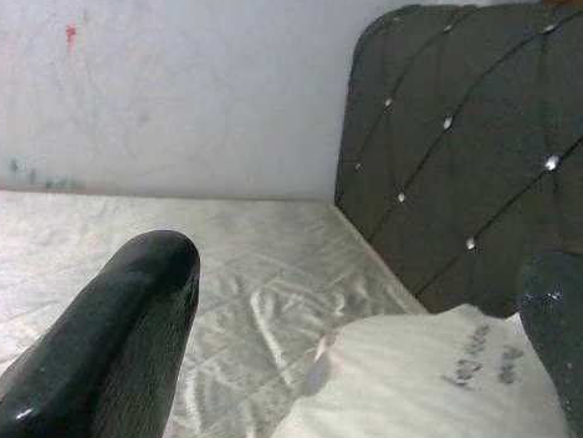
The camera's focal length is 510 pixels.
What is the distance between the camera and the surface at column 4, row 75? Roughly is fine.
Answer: 1224 mm.
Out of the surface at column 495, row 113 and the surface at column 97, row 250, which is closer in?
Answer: The surface at column 495, row 113.
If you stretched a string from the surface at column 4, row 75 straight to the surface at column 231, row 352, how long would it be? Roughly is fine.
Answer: 903 mm.
